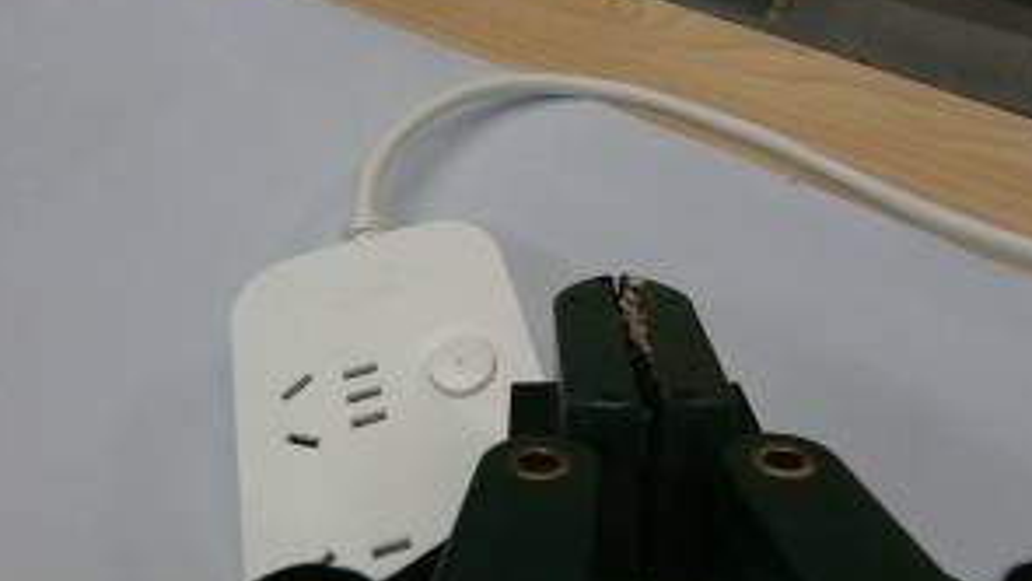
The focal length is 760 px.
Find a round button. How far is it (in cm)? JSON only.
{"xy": [463, 358], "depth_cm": 16.7}
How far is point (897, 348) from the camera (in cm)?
20.1
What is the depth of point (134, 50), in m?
0.305
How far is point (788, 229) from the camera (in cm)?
22.7
